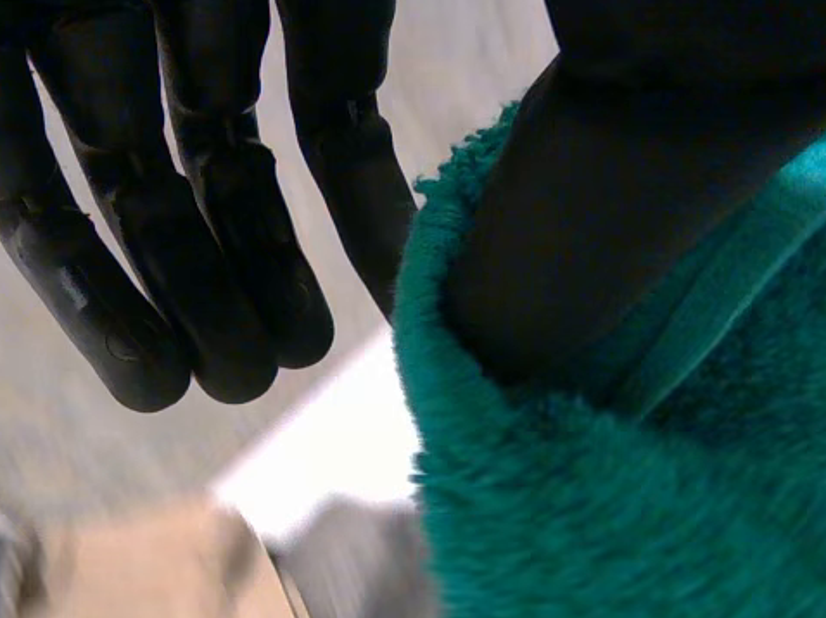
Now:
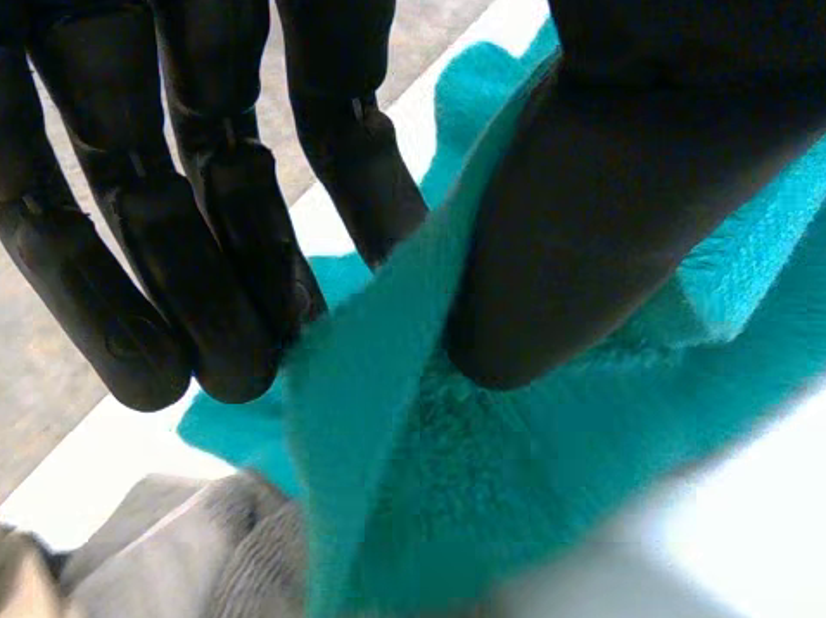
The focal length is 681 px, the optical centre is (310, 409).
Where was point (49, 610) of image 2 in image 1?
[274, 572]
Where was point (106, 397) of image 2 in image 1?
[288, 415]
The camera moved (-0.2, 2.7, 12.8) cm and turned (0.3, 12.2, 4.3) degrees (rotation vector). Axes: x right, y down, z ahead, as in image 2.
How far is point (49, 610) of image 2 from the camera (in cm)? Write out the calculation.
Match in image 1: (274, 572)
Lens distortion: small
With the camera's turn undone = (274, 572) rotated by (-0.3, -12.2, -4.3) degrees = (138, 589)
Disparity in x = 138 − 49 = 89 px
Pixels from centre = 138 − 310 = -172 px
Depth = (focal length × move right − pixels from centre × move ahead) / disparity = (681 × (-0.2) − (-172) × 12.8) / 89 = (-136.2 − (-2201.6)) / 89 = 2065.4 / 89 = 23.2 cm
